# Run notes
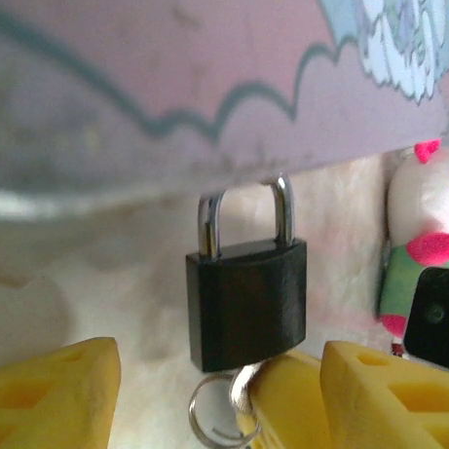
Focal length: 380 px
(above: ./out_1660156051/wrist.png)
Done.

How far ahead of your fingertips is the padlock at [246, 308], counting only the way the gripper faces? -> About 0.6 centimeters.
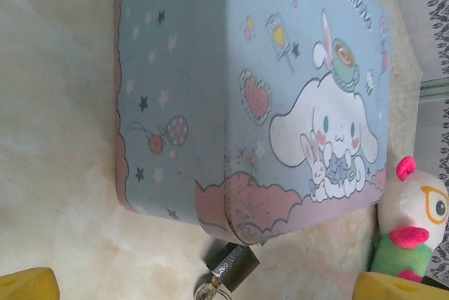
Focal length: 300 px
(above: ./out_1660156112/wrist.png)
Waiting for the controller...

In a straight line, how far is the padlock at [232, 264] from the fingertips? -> I estimate 10.1 centimeters.
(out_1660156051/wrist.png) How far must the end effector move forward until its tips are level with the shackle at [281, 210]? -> 2.3 centimeters ahead.
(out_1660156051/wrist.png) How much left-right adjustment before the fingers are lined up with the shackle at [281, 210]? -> Roughly 1.6 centimeters right for the shackle at [281, 210].
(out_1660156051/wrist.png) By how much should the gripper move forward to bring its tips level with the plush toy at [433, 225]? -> 22.5 centimeters from the fingertips.
